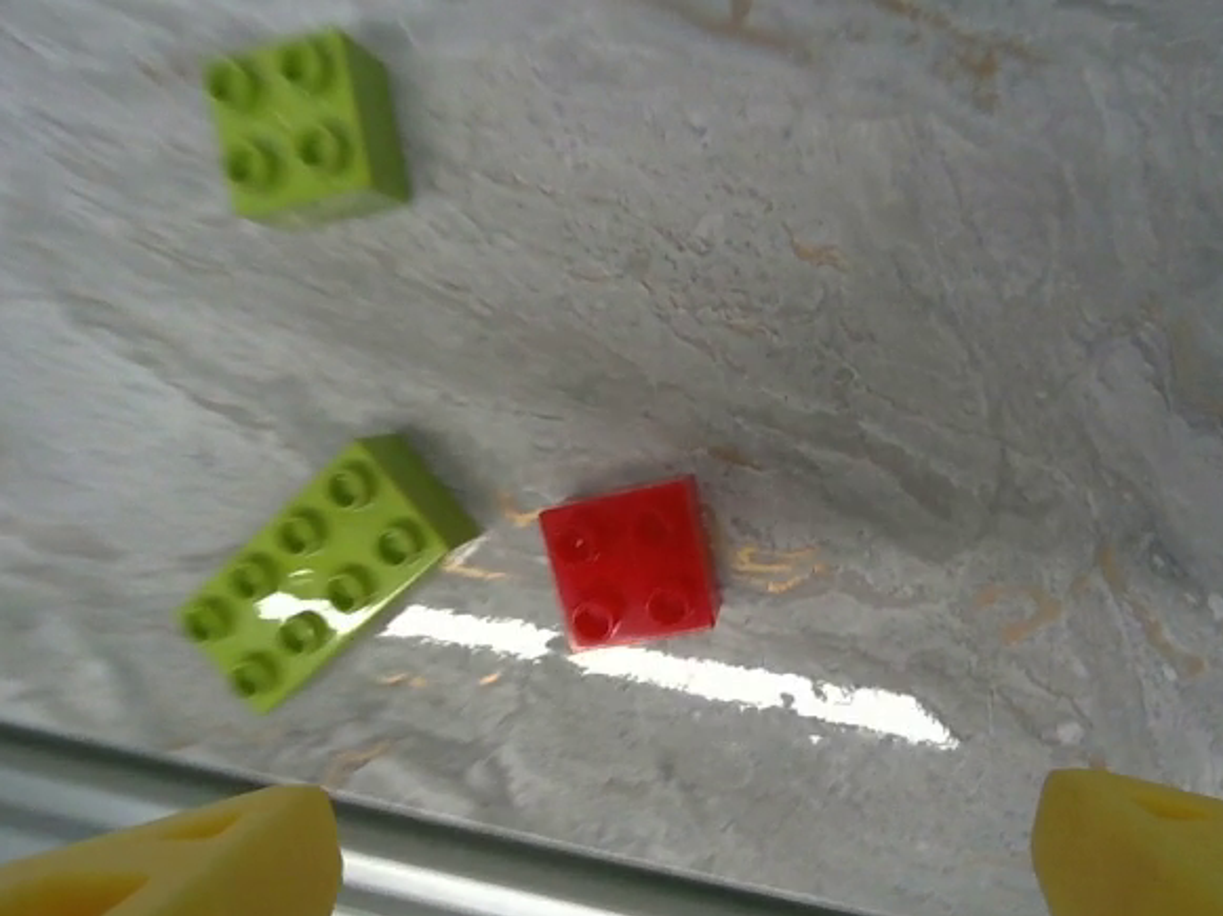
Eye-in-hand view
### If the camera were pointing due north, would the red two-by-two brick seen at (628, 561) be west or east of the lime two-by-four brick seen at (316, 565)?
East.

### If some code reports x(the red two-by-two brick seen at (628, 561)) > x(the lime square brick seen at (306, 123)) for this photo, which way across the image, left or right, does its x-axis run?
Right.

### In which direction, right or left, would the lime two-by-four brick seen at (316, 565) travel across the frame if it were taken away from the middle?
Left.

